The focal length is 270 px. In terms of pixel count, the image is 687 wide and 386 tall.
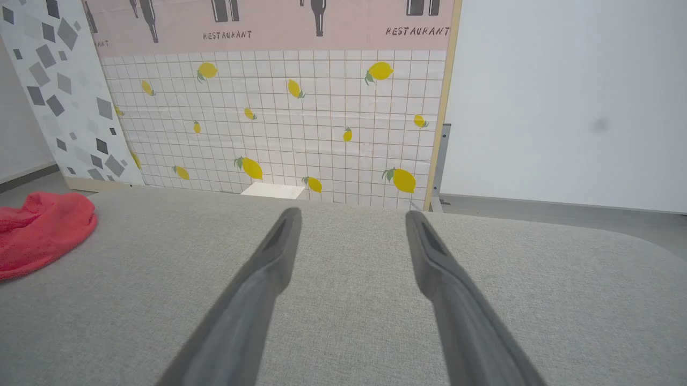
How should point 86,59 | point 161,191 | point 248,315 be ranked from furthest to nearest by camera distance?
point 86,59 > point 161,191 > point 248,315

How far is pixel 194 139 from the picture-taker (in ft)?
3.50

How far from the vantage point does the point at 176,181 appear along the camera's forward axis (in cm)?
118.5

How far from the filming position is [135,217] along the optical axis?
431 mm

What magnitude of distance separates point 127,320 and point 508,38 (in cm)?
112.9

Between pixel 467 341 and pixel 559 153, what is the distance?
1.18 m

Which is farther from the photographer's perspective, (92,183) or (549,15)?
(92,183)

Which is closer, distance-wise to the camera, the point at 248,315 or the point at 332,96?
the point at 248,315

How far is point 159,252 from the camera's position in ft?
1.13

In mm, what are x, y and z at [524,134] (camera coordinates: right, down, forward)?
(658, -208, 946)

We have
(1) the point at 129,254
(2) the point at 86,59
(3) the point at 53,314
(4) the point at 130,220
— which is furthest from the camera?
(2) the point at 86,59

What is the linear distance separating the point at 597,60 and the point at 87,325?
1313 mm

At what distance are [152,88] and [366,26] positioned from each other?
840 mm

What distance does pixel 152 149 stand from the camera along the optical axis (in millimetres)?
1141

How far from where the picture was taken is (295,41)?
0.83 metres

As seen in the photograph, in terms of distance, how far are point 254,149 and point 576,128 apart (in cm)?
116.6

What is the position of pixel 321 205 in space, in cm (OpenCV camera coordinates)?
(-3.6, 2.5, 47.0)

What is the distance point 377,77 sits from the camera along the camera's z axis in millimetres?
822

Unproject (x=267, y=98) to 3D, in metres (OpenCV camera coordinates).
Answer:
(-0.263, -0.327, 0.924)

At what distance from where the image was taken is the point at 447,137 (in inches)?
39.17

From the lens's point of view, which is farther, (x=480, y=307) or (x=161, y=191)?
(x=161, y=191)

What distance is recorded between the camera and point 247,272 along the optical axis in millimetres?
76

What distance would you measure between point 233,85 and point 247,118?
0.12 m
